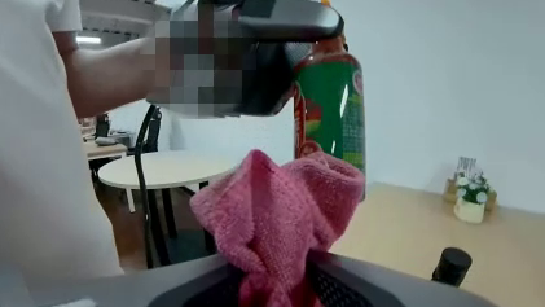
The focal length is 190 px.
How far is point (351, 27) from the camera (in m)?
0.95
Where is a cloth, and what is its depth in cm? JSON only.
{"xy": [277, 240], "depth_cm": 8.3}
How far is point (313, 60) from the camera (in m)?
0.13
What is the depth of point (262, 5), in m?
0.13
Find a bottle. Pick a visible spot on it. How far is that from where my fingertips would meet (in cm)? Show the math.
Where the fingertips would meet: at (269, 246), depth ≈ 10.7 cm
Bottle: at (330, 110), depth ≈ 12.1 cm
Forward = object depth − fingertip depth = 12.1 − 10.7 = 1.4 cm
Right of the fingertips ≈ 3.8 cm
Down from the fingertips ≈ -8.1 cm
Straight-line distance = √(forward² + right² + down²) = √(1.4² + 3.8² + (-8.1)²) = 9.1 cm
